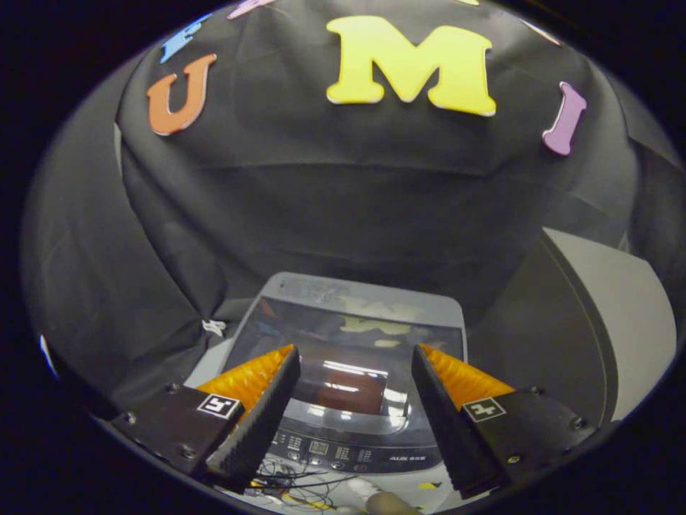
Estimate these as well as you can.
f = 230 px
* **direct distance the spot at <334, 162>–the spot at <194, 357> (centimetres):** 122.9
* **the spot at <194, 357> range from camera (centimetres):** 91.4
* **farther object (the spot at <521, 243> | the spot at <522, 202>):** spot at <521, 243>
* **z offset the spot at <472, 247> from the spot at <537, 150> (centimetres):** 25.1
